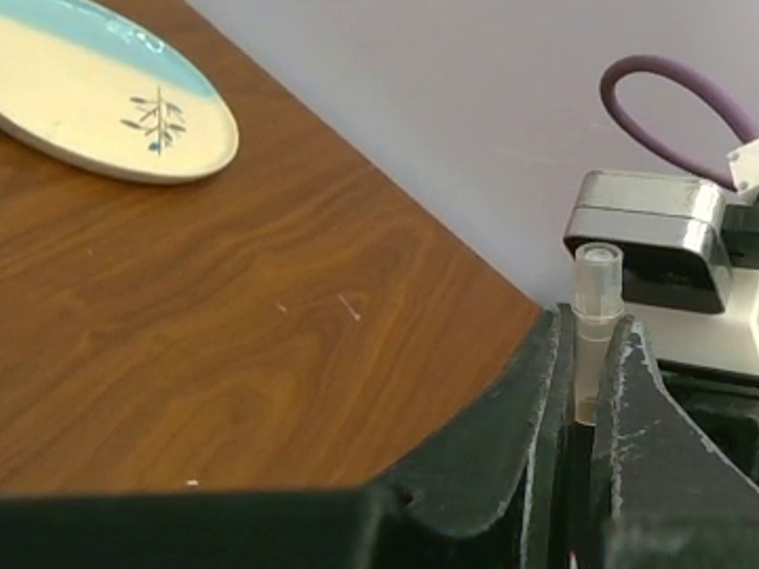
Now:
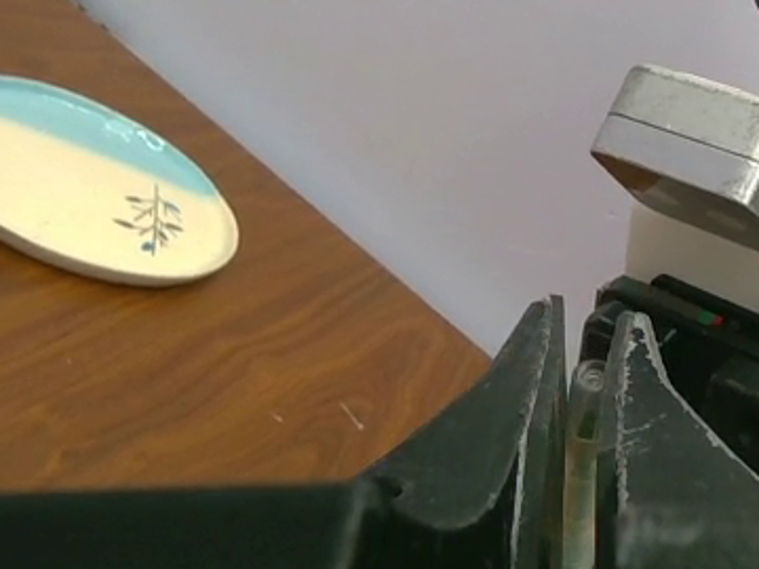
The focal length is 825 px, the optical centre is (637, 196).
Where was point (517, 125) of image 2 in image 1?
[506, 33]
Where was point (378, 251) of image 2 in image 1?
[371, 152]
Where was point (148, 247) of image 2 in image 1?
[155, 147]
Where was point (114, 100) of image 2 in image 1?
out of view
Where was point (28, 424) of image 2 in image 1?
[59, 308]
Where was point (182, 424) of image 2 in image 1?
[195, 312]
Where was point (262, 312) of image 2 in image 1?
[263, 210]
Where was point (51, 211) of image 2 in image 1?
[62, 112]
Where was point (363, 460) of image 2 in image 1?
on the gripper
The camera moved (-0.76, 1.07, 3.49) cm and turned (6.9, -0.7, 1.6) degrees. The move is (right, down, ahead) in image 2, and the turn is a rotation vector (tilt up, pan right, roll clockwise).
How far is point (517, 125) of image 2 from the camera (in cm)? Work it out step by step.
Same point in image 1: (506, 33)
Lens distortion: small
With the camera's turn undone = (506, 33) rotated by (-6.9, 0.7, -1.6) degrees = (515, 138)
Parallax in y = 138 − 125 = 13 px
Pixels from centre = 138 − 196 = -58 px
Depth = (focal length × move down − pixels from centre × move ahead) ÷ parallax = (825 × 1.07 − (-58) × 3.49) ÷ 13 = (882.75 − (-202.42)) ÷ 13 = 1085.17 ÷ 13 = 83.5 cm
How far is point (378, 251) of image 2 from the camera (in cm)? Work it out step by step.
Same point in image 1: (371, 152)
Lens distortion: small
With the camera's turn undone = (371, 152) rotated by (-6.9, 0.7, -1.6) degrees = (382, 259)
Parallax in y = 259 − 251 = 8 px, too small to triangulate
Depth by eye ≈ 85.5 cm
